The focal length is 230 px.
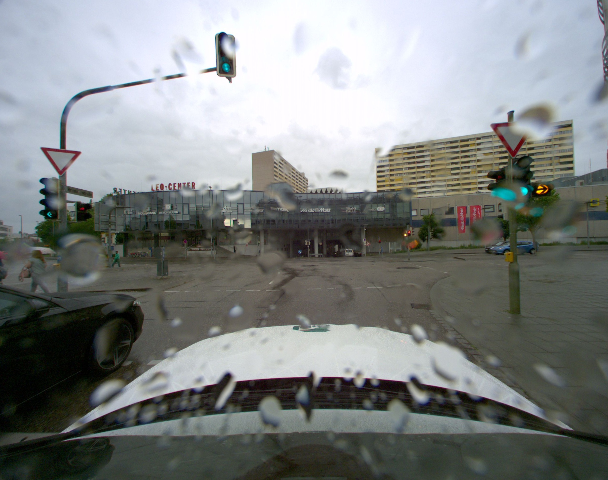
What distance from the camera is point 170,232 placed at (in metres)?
46.6

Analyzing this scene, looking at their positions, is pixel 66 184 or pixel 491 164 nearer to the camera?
pixel 491 164

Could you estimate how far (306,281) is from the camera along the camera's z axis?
9.64 metres

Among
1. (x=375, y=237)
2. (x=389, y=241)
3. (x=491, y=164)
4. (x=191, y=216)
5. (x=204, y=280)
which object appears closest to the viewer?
(x=491, y=164)

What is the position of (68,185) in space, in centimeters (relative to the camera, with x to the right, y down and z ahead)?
(-672, -147, 638)

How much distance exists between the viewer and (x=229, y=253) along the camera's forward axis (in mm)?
44638

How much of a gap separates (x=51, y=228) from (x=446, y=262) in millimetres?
100289

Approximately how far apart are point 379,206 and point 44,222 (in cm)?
9276

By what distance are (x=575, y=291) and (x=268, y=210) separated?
43457 mm

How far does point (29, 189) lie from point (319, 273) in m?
10.6

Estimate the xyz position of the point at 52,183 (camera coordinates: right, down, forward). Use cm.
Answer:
(-691, -146, 615)

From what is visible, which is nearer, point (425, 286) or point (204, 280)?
point (425, 286)

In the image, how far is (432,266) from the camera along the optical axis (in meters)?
14.2

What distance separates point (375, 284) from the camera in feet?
27.3

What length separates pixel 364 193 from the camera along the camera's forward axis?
4594 centimetres

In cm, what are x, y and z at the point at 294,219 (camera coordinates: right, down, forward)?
(-261, -369, 4476)

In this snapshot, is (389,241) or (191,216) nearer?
(191,216)

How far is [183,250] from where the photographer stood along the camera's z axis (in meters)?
43.4

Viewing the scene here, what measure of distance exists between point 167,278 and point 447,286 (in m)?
11.6

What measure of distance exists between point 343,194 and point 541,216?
29948mm

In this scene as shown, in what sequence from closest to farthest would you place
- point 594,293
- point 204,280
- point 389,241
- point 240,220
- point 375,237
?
point 594,293 < point 204,280 < point 240,220 < point 389,241 < point 375,237

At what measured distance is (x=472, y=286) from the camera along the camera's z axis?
7.34m

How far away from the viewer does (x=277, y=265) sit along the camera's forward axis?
738 inches
